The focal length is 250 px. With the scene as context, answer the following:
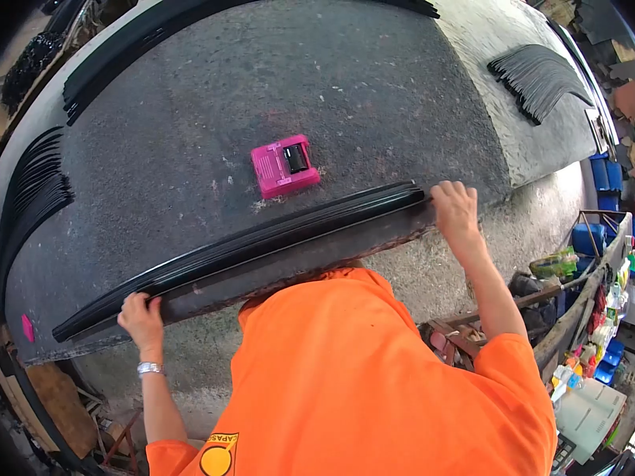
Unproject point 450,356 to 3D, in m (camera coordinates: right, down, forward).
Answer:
(0.704, 0.626, 1.052)

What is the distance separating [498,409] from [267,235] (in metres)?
0.45

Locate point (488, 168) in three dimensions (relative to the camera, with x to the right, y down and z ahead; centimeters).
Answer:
(42.4, -17.7, 48.4)

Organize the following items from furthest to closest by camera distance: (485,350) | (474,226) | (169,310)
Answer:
(169,310), (474,226), (485,350)

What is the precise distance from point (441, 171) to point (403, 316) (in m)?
0.32

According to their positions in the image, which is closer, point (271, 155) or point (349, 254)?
point (271, 155)

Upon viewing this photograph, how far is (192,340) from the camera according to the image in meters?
1.24

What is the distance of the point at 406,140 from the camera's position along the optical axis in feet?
1.55

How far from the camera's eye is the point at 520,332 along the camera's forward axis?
0.936 feet

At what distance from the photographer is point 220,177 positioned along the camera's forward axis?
1.509ft

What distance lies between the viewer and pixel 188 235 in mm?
452

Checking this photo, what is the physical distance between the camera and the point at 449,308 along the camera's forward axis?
4.598 feet

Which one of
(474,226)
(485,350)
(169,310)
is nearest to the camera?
(485,350)

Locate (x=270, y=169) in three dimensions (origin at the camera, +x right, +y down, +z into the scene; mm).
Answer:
(-86, -125, 430)

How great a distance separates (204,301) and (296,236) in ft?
0.79

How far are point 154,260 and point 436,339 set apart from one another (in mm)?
1537

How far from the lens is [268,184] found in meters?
0.43

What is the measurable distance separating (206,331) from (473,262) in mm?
1386

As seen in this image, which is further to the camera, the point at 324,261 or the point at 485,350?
the point at 324,261

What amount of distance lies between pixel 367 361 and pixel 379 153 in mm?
392

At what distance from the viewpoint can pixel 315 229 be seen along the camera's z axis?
0.47 m

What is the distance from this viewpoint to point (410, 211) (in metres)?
0.48
